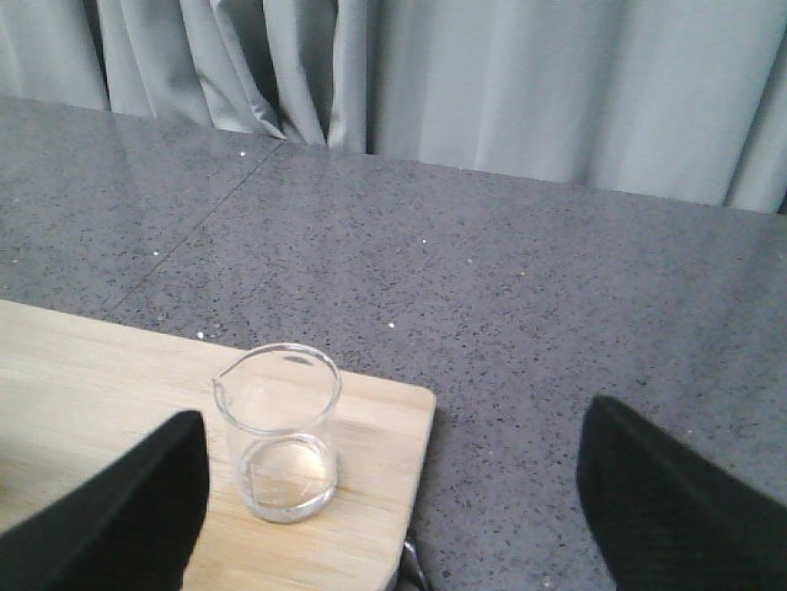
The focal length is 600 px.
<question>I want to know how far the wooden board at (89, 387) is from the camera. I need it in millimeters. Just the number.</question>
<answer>310</answer>
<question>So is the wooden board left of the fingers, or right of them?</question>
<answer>left</answer>
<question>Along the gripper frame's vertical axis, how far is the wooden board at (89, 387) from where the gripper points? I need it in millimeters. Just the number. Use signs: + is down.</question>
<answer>88</answer>
